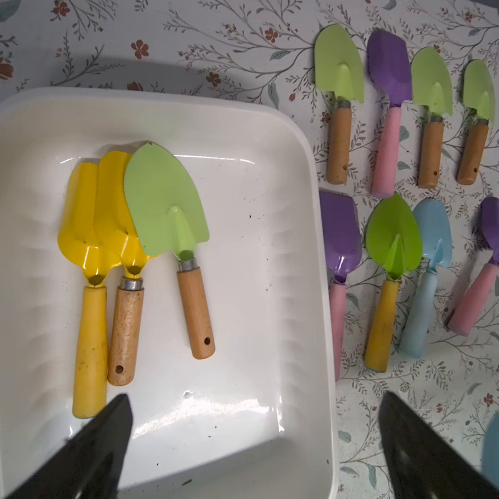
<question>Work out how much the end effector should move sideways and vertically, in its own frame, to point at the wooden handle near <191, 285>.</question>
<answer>5.5 centimetres left, 5.1 centimetres down</answer>
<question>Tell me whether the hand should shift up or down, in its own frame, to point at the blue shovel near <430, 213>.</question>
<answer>down</answer>
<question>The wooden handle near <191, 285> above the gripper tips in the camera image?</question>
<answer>yes</answer>
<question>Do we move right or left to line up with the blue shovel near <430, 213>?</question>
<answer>right</answer>
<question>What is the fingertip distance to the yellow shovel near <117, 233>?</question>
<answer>18.2 centimetres</answer>
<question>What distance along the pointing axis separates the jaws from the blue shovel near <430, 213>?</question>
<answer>29.0 centimetres</answer>
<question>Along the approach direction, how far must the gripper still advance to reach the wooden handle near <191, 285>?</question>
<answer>14.6 centimetres</answer>
